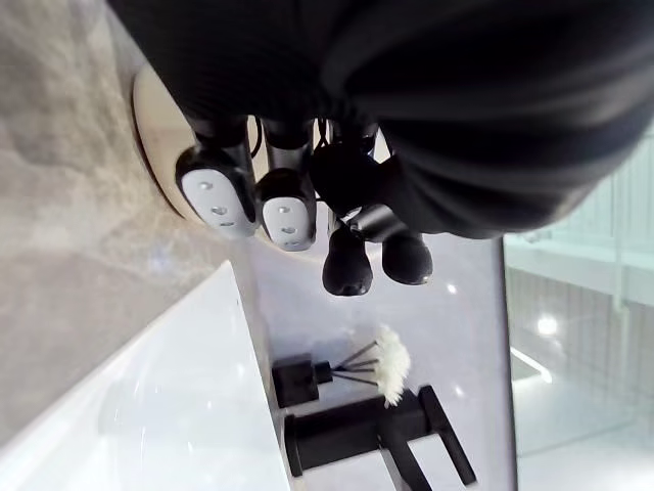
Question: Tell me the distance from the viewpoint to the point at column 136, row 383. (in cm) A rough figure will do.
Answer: The point at column 136, row 383 is at a depth of 20 cm.

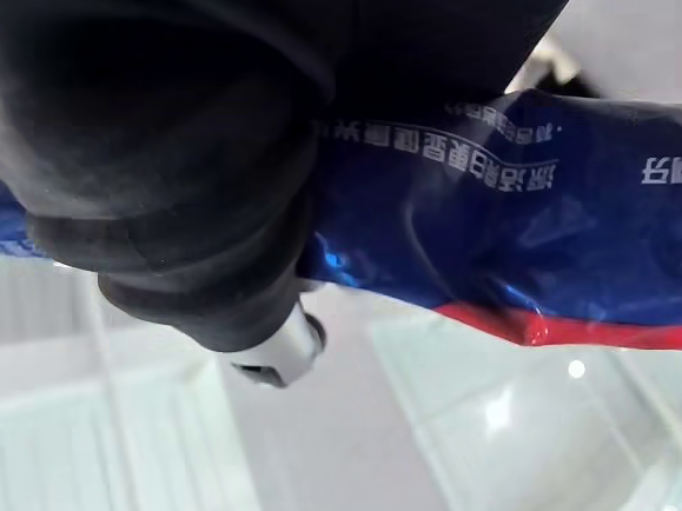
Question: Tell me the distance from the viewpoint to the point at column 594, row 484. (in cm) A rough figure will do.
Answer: The point at column 594, row 484 is at a depth of 54 cm.

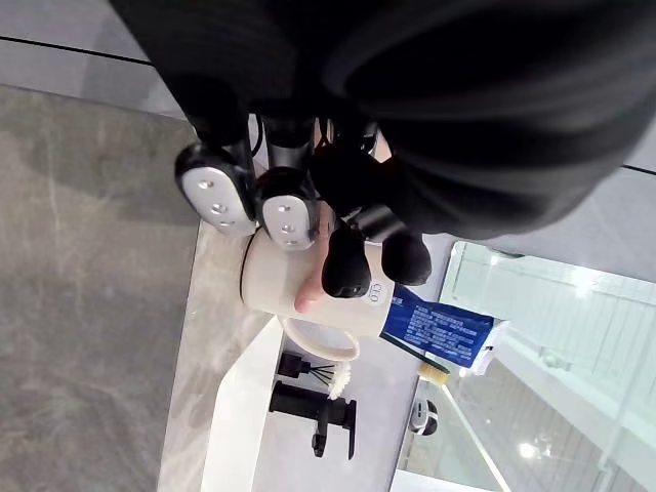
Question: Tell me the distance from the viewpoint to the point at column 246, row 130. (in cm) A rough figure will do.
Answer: The point at column 246, row 130 is at a depth of 9 cm.

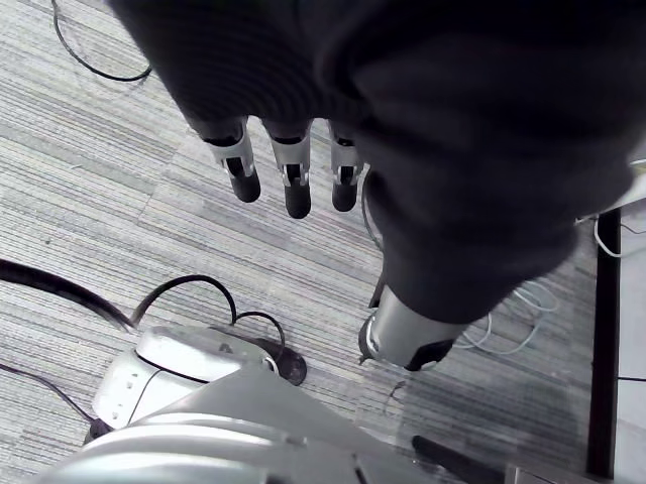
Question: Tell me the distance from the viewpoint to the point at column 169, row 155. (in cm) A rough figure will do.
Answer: The point at column 169, row 155 is at a depth of 58 cm.

